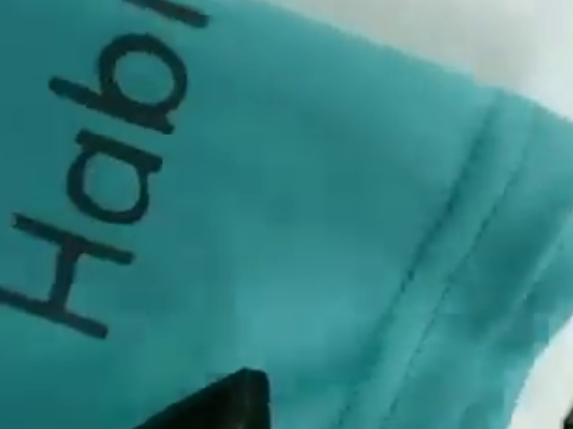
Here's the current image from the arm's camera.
The estimated depth of point x=308, y=47 from the camera is 13.2 cm.
From the viewpoint of this photo, point x=497, y=213 is 13.2 cm away.
Along the camera's viewing axis, point x=424, y=377 is 13.9 cm out.
The depth at point x=568, y=10 is 14.3 cm.
The camera is separated from point x=392, y=148 by 13.2 cm.
